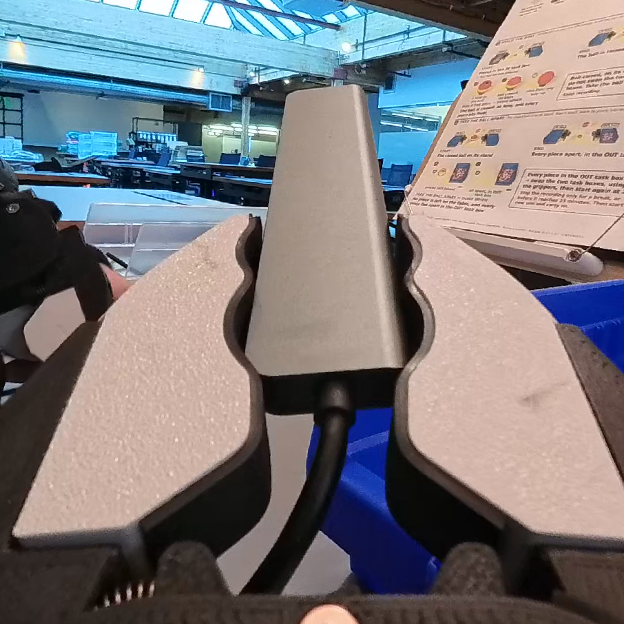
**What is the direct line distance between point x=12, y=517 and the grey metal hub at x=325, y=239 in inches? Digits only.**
2.9

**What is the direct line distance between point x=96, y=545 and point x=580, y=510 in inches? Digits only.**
2.2

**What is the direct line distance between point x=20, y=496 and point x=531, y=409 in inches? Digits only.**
2.6

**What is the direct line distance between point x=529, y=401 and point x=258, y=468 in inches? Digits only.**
1.5

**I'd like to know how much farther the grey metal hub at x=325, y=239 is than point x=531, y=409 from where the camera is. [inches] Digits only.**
1.5

